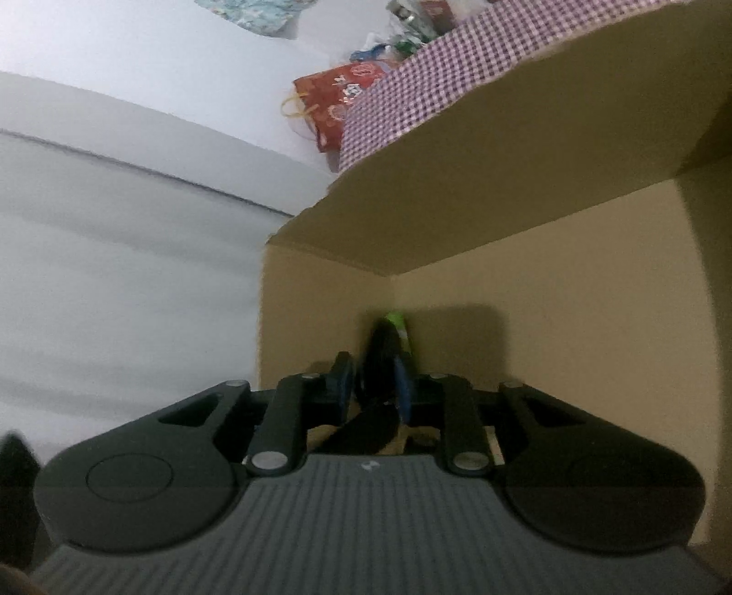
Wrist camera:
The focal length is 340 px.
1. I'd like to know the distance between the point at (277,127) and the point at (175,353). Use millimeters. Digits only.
782
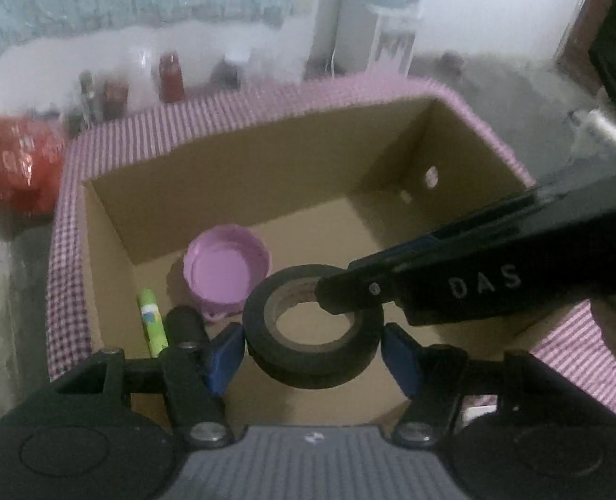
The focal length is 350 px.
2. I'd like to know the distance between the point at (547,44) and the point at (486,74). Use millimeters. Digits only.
953
